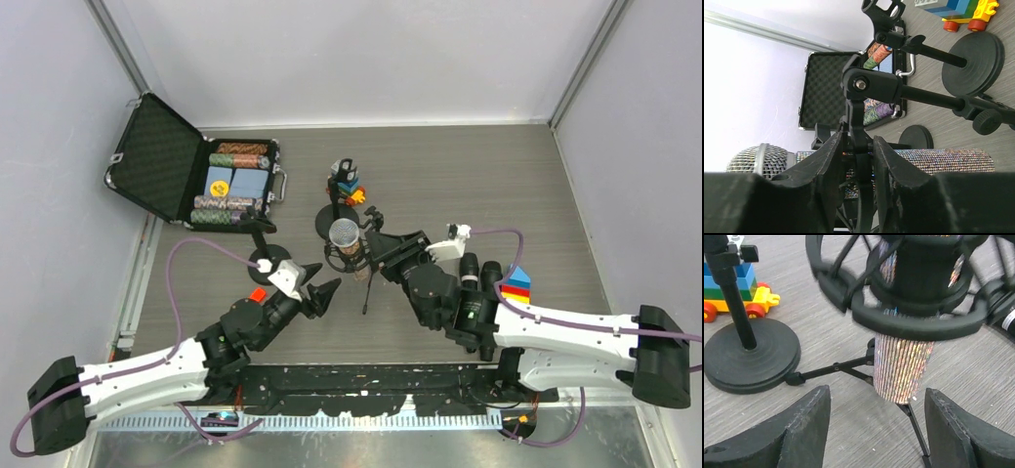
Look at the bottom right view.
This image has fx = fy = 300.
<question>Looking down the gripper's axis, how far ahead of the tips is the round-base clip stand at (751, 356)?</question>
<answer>14.4 cm</answer>
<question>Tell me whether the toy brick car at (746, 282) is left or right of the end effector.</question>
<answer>Left</answer>
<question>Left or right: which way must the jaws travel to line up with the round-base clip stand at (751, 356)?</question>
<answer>Left</answer>
